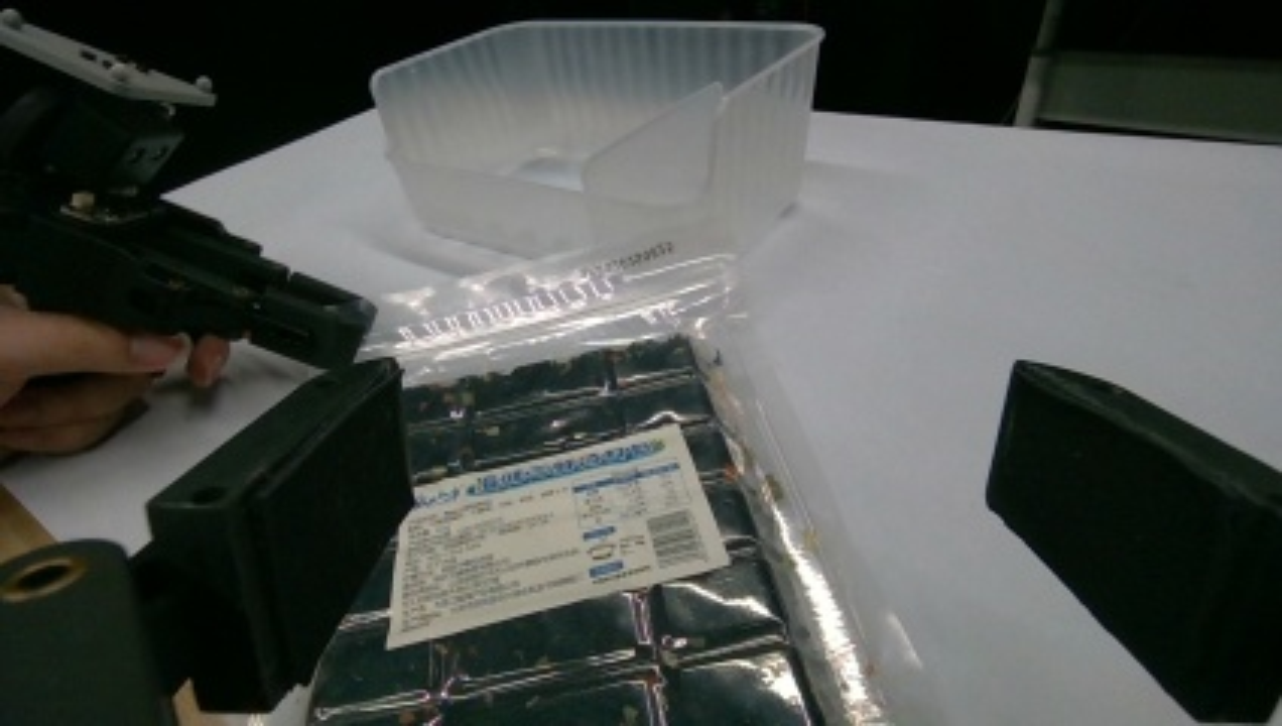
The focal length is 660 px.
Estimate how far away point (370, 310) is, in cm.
29.4
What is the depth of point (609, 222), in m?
0.30
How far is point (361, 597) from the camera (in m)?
0.19
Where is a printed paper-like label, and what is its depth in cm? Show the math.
Position in the image: (575, 524)
Edge pixels: (397, 570), (702, 493)
Size in pixels = √((702 - 397)² + (570 - 493)²) = 315 px
True size ≈ 9.3 cm
Depth = focal length · true size / size in pixels = 660 · 9.3 / 315 = 19.5 cm
